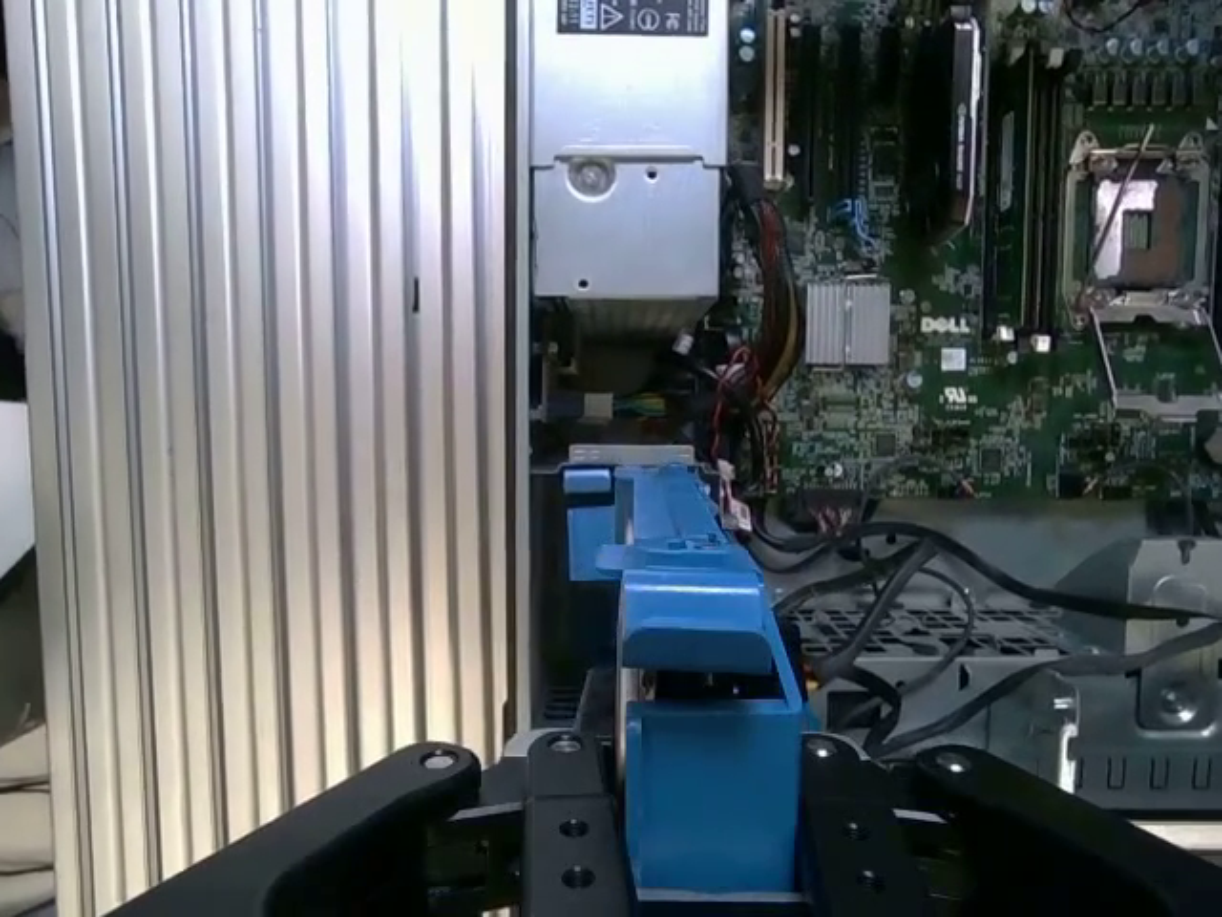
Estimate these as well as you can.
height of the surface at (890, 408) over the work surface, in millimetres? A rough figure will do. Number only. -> 32
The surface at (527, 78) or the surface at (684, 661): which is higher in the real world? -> surface at (684, 661)
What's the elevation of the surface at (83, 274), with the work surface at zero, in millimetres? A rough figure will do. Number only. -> 0
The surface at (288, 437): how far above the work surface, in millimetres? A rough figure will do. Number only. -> 0
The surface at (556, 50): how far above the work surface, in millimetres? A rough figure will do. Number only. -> 172
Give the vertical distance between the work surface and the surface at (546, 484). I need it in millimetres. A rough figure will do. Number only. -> 155
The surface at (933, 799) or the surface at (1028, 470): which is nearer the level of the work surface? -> surface at (1028, 470)
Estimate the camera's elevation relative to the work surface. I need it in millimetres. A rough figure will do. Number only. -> 426
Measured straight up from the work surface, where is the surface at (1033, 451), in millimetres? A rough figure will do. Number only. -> 31
